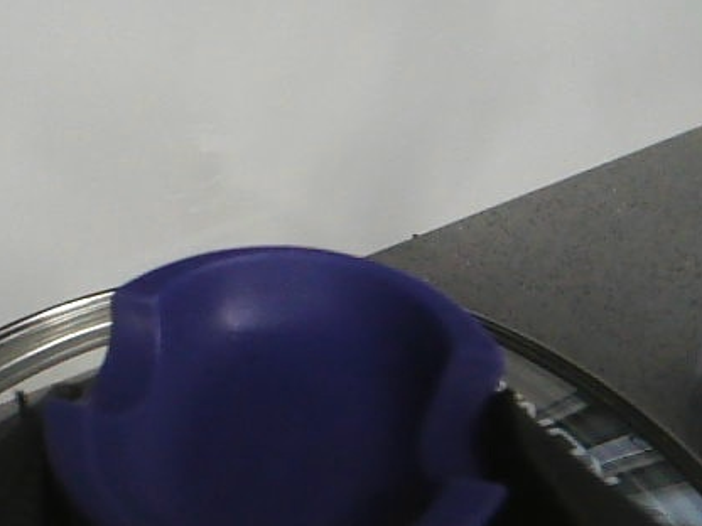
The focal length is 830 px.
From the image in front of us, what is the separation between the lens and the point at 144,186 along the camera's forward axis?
39.2cm

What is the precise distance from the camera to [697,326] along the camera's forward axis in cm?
46.0

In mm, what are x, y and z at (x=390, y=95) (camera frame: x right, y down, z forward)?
(22, -93, 459)

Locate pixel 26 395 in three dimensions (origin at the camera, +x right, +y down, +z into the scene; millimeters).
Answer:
(-67, 28, 170)

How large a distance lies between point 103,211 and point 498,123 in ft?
0.842

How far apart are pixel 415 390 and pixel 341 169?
35.1 centimetres

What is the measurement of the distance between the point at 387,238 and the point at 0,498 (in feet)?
1.431

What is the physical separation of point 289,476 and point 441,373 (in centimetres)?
2.5

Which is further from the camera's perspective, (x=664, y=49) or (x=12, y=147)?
(x=664, y=49)

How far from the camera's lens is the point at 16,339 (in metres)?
0.174

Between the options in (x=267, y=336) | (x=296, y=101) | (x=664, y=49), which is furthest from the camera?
(x=664, y=49)

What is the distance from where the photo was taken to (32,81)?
1.111 ft

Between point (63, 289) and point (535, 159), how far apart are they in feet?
1.051

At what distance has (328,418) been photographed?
0.383 ft

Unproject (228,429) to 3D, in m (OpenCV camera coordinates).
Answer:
(-0.017, 0.022, 0.113)

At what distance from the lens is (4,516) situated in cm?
8.4

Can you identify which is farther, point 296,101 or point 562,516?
point 296,101

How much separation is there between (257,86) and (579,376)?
0.265 m

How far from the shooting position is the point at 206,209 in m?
0.421

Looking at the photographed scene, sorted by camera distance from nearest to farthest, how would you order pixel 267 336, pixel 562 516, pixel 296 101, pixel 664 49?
pixel 562 516, pixel 267 336, pixel 296 101, pixel 664 49

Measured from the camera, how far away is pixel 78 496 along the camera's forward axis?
9.1 cm

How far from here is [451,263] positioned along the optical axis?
504 mm

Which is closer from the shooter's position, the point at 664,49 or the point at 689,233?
the point at 689,233
